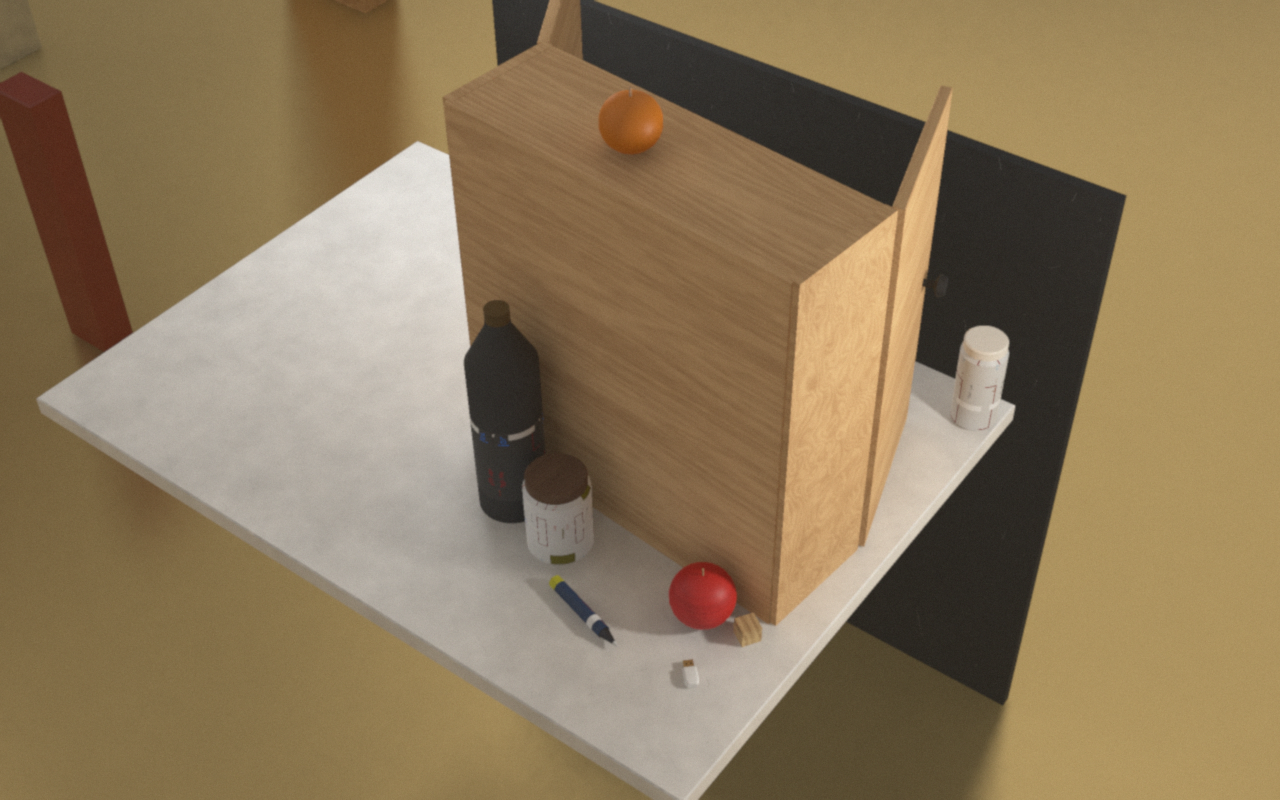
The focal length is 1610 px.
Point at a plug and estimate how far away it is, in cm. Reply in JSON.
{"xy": [690, 674], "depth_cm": 182.0}
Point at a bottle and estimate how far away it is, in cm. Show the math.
Pixel: (503, 412)
Edges: (469, 415), (542, 407)
Size in pixels = √((542 - 469)² + (415 - 407)²) = 73 px
Actual size ≈ 8.7 cm
Distance = focal length · actual size / size in pixels = 1610 · 8.7 / 73 = 191.9 cm
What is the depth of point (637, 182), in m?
1.663
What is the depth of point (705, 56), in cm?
244.0
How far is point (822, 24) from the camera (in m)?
4.640
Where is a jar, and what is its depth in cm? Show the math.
Pixel: (558, 508)
Edges: (553, 453), (563, 563)
Size in pixels = √((563 - 553)² + (563 - 453)²) = 110 px
Actual size ≈ 13.6 cm
Distance = focal length · actual size / size in pixels = 1610 · 13.6 / 110 = 199.1 cm
